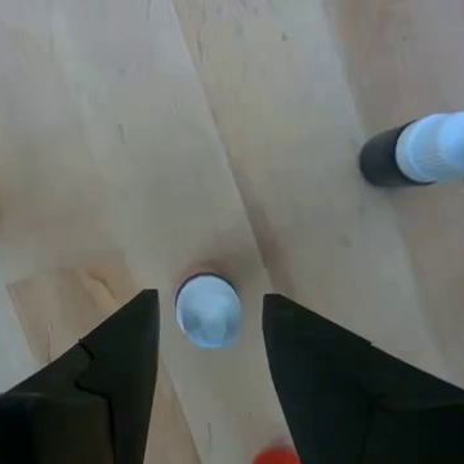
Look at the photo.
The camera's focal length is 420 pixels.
If the white nozzle cap at column 428, row 147 were pushed sideways toward the image's middle, would it go left or right? -> left
Coming at the white nozzle cap at column 428, row 147 from the side nearest the gripper: is that from the left or right in the image? -> left
